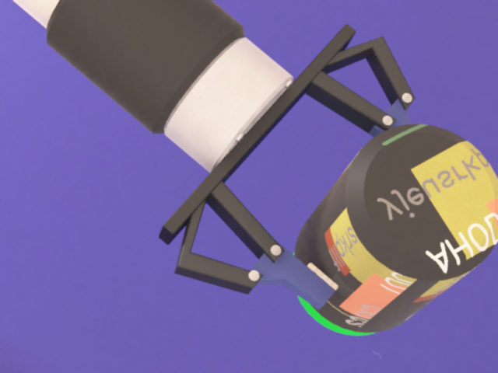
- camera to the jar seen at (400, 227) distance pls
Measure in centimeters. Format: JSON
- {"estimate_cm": 53.9}
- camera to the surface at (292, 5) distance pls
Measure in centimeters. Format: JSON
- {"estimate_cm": 98.6}
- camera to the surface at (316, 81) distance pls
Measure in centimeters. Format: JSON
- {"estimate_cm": 61.2}
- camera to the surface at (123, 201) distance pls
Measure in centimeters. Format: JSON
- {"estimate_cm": 96.7}
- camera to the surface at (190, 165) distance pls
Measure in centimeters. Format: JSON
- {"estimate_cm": 97.0}
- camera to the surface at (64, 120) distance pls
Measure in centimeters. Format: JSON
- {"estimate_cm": 97.5}
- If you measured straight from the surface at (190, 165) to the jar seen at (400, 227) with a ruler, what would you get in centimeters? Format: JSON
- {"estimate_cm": 44.4}
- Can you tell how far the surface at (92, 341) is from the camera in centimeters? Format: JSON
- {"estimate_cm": 95.4}
